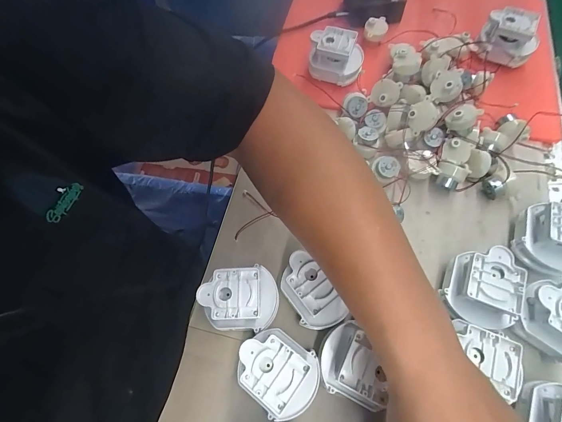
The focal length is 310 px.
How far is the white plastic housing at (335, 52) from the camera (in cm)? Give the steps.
Opposite edges: (335, 26), (335, 84)
True size ≈ 7.6 cm
Size in the image = 84 - 26 = 58 px
Depth = focal length · true size / size in the image = 310 · 7.6 / 58 = 40.6 cm
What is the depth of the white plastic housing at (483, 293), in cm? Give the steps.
Opposite edges: (441, 288), (526, 288)
True size ≈ 8.0 cm
Size in the image = 526 - 441 = 85 px
Depth = focal length · true size / size in the image = 310 · 8.0 / 85 = 29.2 cm
